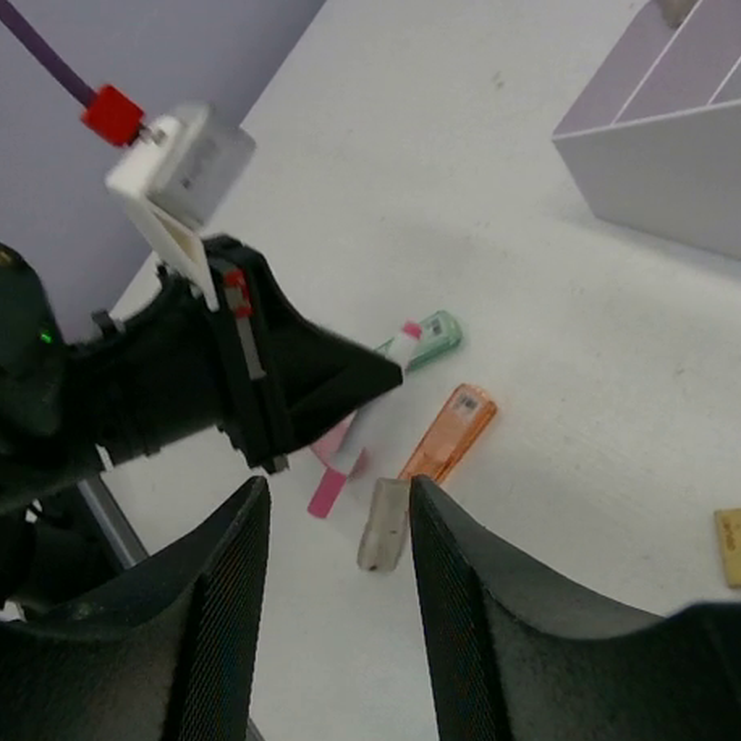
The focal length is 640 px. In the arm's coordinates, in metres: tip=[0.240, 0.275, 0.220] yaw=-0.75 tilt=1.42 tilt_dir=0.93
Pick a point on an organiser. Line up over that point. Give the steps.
Organiser: at (706, 138)
Spot straight below the gripper: (610, 610)
Offset right in the image ≈ 0.099 m
Offset up in the image ≈ 0.159 m
Image right, in the arm's axes = (cos(yaw), sin(yaw)) = (cos(-0.75), sin(-0.75)) = (0.732, -0.682)
Image up, in the arm's axes = (-sin(yaw), cos(yaw)) = (0.682, 0.732)
Move = offset right × image right + offset up × image up = 0.099 × (0.732, -0.682) + 0.159 × (0.682, 0.732) = (0.181, 0.049) m
New position = tip + move = (0.240, 0.275) + (0.181, 0.049) = (0.421, 0.324) m
Distance to move = √(0.181² + 0.049²) = 0.188 m
Lined up to begin with (within 0.02 m)? 0.188 ≥ 0.02, so no
